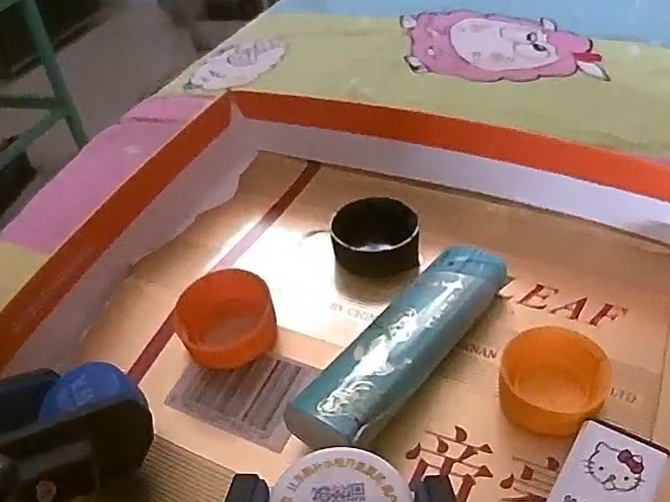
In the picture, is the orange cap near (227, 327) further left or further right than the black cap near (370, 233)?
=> left
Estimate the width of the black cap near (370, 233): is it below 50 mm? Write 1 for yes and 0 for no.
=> 1
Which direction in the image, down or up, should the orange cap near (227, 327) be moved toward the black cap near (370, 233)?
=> up
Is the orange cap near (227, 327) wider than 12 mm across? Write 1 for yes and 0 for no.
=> 1
